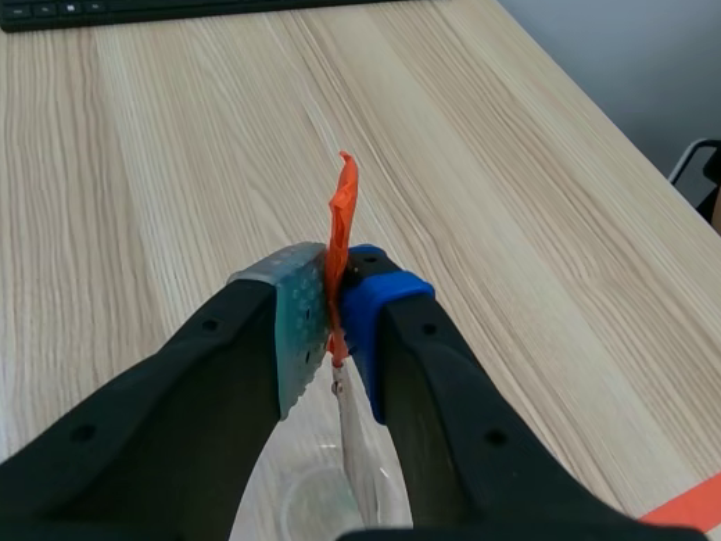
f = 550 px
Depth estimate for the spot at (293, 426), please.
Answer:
295 millimeters, roughly.
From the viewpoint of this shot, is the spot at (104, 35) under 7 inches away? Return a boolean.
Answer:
False
